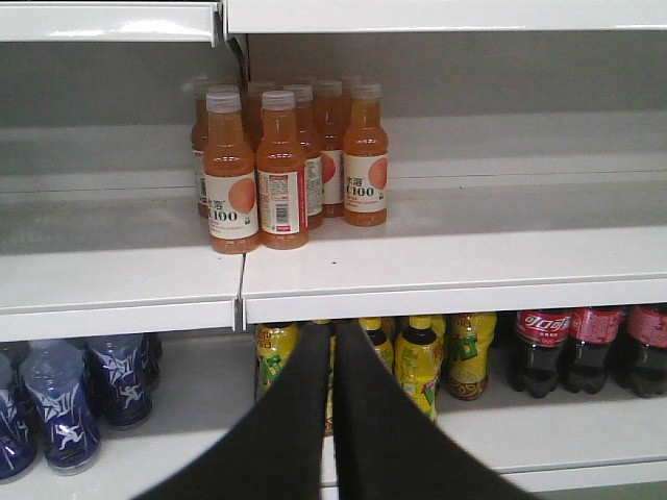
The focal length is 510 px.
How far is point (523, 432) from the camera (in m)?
0.77
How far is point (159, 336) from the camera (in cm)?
98.0
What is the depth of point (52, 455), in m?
0.69
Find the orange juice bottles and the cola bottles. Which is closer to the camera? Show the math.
Orange juice bottles: pixel (281, 172), depth ≈ 62.8 cm
Cola bottles: pixel (543, 349), depth ≈ 80.0 cm
Depths: 62.8 < 80.0
Closer to the camera: orange juice bottles
